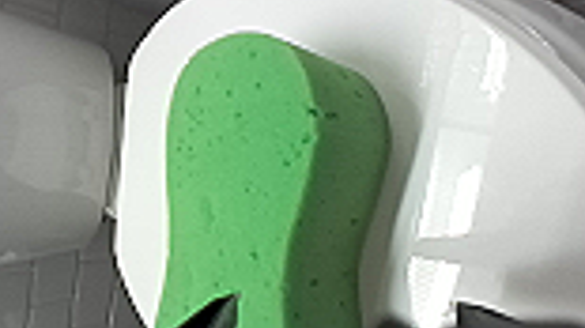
Taking depth into account, point x=322, y=65 and point x=534, y=277 are 12 cm apart.
The camera sees point x=428, y=273 at a depth of 16 cm.
Point x=58, y=216 appears at a camera distance of 47 cm.
